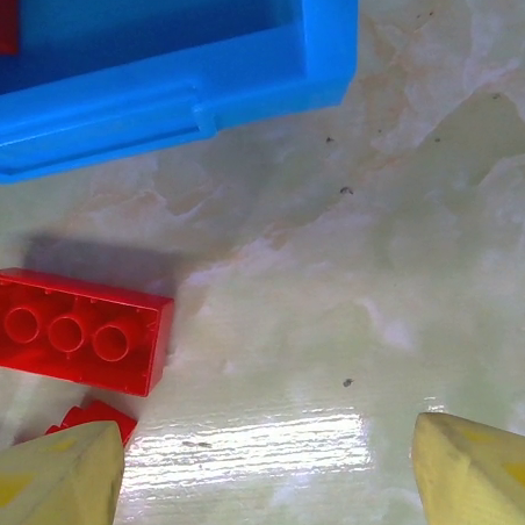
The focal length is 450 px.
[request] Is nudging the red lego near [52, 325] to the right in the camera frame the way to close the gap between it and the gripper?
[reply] Yes.
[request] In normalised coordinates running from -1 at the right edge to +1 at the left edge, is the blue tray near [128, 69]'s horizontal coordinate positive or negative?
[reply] Positive.
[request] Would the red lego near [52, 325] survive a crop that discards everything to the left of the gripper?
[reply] No.
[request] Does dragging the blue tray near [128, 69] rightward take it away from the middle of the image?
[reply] No.
